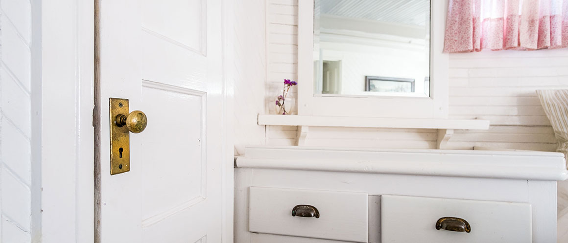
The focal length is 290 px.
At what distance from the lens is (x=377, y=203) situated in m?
1.00

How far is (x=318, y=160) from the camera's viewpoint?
1013 mm

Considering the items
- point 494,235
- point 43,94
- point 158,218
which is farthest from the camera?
point 494,235

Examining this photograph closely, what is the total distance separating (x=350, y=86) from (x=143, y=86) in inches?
44.0

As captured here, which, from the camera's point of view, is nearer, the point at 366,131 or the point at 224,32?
the point at 224,32

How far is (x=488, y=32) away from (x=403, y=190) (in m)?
1.04

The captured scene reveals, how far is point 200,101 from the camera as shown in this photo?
2.72 ft

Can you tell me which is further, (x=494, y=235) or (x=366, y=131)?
(x=366, y=131)

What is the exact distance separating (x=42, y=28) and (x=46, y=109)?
0.37 feet

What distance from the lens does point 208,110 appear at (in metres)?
0.86

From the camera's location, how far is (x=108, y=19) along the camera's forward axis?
50 centimetres

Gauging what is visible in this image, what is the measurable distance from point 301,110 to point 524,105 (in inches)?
44.6

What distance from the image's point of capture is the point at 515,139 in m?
1.46

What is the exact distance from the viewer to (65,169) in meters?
0.43

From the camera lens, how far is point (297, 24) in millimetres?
1529

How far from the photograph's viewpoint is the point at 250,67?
1.28 m

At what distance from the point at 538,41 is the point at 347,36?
3.02ft

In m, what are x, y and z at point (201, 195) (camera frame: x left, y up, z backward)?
(0.24, -0.22, -0.84)

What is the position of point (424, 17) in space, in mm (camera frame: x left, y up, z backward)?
(-739, 547, -1507)

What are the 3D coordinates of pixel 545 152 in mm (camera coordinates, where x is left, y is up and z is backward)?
(-855, -103, -937)

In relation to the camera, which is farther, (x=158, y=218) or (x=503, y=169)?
(x=503, y=169)

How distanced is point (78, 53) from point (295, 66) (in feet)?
3.84

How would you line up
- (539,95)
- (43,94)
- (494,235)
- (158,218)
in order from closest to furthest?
(43,94) → (158,218) → (494,235) → (539,95)
